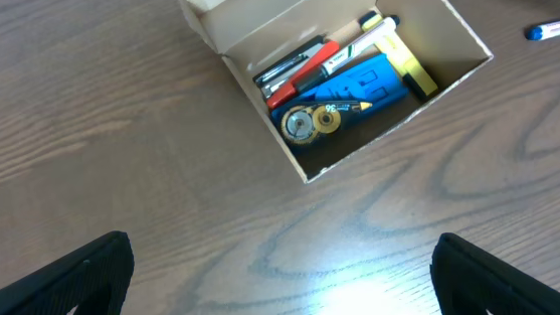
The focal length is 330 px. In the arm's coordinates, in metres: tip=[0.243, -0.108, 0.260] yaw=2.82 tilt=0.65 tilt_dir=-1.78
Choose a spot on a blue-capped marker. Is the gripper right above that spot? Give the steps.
Blue-capped marker: at (552, 29)
Going straight down, the gripper lands at: (297, 210)
Gap right in the picture: about 0.277 m
Gap up in the picture: about 0.197 m
Picture right, in the arm's axes = (cos(yaw), sin(yaw)) = (cos(2.82), sin(2.82)) = (-0.949, 0.316)
Picture up, in the arm's axes = (-sin(yaw), cos(yaw)) = (-0.316, -0.949)
Move = gap right * picture right + gap up * picture up = 0.277 * (-0.949, 0.316) + 0.197 * (-0.316, -0.949) = (-0.325, -0.099) m
New position = tip + move = (0.243, -0.108) + (-0.325, -0.099) = (-0.082, -0.207) m
Length of the move = sqrt((-0.325)^2 + (-0.099)^2) = 0.340 m
Lined up (within 0.02 m)? 0.340 >= 0.02, so no
